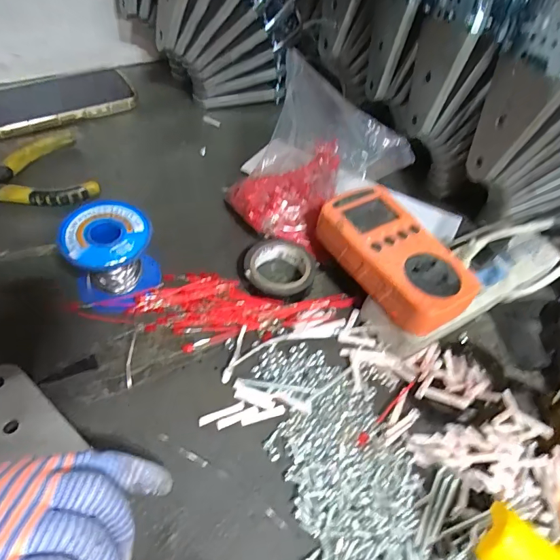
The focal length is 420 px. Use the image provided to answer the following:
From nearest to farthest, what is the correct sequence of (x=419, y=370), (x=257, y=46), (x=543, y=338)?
(x=419, y=370), (x=543, y=338), (x=257, y=46)

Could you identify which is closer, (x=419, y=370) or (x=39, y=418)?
(x=39, y=418)

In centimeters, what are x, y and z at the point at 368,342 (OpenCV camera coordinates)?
(7.0, 5.0, 33.4)

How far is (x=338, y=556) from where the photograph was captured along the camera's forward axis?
0.805ft

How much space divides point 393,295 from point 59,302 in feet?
0.841

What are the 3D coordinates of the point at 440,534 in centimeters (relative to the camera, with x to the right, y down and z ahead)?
(9.9, 15.7, 25.8)

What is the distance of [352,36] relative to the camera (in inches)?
17.66

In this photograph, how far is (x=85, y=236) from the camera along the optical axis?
11.46 inches

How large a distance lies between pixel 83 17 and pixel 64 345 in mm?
404

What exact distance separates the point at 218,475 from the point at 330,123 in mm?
305

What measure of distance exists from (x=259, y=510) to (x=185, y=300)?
163 mm

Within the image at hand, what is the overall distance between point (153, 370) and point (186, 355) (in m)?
0.026

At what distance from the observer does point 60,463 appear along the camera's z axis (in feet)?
0.695

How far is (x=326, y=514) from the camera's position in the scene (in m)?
0.258

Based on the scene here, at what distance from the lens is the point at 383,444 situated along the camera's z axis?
0.289m

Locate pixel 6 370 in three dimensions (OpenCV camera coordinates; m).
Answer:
(-0.185, 0.061, 0.282)

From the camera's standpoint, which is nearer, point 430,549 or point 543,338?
point 430,549

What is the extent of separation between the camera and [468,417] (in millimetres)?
307

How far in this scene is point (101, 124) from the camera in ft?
1.598

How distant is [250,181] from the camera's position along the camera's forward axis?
40.0cm

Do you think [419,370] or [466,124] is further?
[466,124]

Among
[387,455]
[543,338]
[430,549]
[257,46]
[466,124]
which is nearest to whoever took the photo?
[430,549]

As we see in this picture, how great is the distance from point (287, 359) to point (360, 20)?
0.358m
